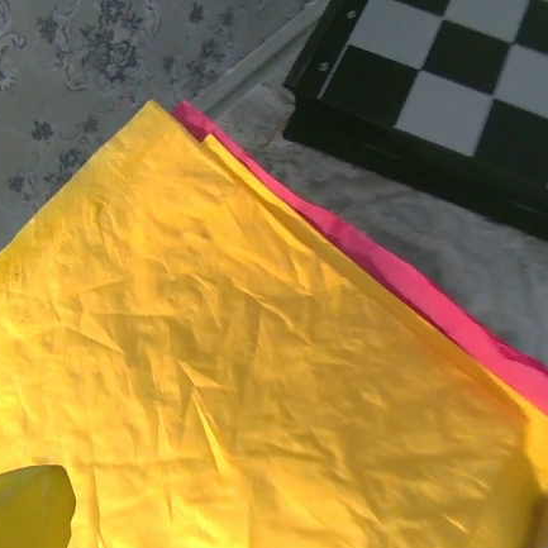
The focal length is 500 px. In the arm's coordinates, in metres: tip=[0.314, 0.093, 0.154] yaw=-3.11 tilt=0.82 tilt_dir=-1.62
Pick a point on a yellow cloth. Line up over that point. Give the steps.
Yellow cloth: pixel (270, 437)
Spot straight below the gripper: (296, 494)
Offset right in the image ≈ -0.010 m
Offset up in the image ≈ 0.020 m
Image right, in the arm's axes = (cos(yaw), sin(yaw)) = (cos(-3.11), sin(-3.11)) = (-1.000, -0.032)
Image up, in the arm's axes = (-sin(yaw), cos(yaw)) = (0.032, -1.000)
Move = offset right × image right + offset up × image up = -0.010 × (-1.000, -0.032) + 0.020 × (0.032, -1.000) = (0.011, -0.020) m
Goal = tip + move = (0.314, 0.093) + (0.011, -0.020) = (0.325, 0.073) m
Distance to move = √(0.011² + (-0.020)²) = 0.023 m
Lined up before moving (within 0.02 m)? 0.023 ≥ 0.02, so no
